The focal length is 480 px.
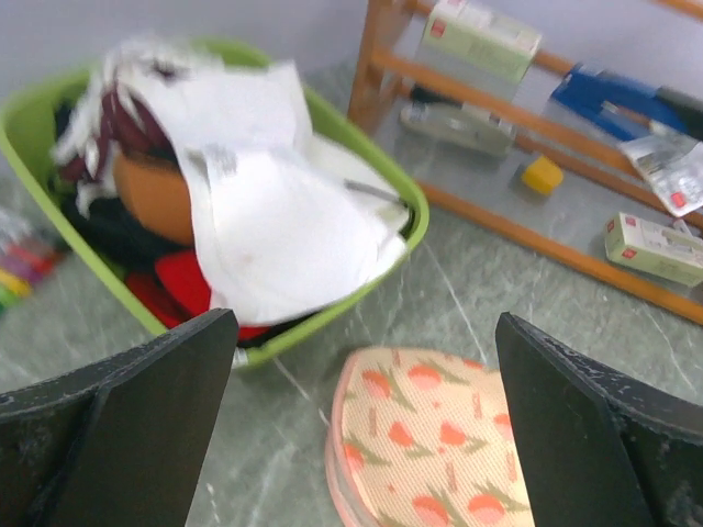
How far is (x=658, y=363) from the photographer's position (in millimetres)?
489

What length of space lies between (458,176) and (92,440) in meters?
0.57

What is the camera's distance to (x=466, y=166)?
61.8cm

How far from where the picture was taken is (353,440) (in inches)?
14.07

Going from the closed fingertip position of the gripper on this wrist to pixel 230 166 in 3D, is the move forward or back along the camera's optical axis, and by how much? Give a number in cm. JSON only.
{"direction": "forward", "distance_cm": 22.5}

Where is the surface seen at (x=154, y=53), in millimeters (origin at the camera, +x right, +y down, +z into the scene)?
(-205, -220, 510)

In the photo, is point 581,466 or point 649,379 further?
point 649,379

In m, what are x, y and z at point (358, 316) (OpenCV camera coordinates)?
(0.008, 0.052, 0.466)

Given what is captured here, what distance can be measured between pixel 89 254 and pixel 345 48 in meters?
0.50

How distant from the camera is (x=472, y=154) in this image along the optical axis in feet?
2.07

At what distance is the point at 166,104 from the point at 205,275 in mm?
172

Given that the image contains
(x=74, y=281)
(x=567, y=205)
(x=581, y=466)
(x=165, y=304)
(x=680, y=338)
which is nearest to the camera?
(x=581, y=466)

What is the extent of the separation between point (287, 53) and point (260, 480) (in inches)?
20.67

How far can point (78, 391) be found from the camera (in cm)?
8.5

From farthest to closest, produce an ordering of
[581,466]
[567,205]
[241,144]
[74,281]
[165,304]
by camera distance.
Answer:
1. [567,205]
2. [74,281]
3. [241,144]
4. [165,304]
5. [581,466]

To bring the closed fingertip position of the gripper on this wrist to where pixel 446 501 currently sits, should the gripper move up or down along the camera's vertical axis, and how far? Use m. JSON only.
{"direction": "down", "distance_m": 0.161}

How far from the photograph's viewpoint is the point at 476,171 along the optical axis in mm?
615

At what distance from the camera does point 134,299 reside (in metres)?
0.35

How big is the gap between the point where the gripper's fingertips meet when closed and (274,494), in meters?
0.28

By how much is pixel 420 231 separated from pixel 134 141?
0.809 ft

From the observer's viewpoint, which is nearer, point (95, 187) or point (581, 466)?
point (581, 466)

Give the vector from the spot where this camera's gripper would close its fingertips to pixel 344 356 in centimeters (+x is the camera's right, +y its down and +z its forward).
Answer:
(-1.0, 6.8, 29.1)

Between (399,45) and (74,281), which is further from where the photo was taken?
(399,45)

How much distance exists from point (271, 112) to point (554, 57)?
313mm

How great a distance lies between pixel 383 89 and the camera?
0.59 m

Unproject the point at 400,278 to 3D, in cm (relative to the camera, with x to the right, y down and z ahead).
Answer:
(5.3, 1.6, 50.1)

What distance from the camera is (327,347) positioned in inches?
17.46
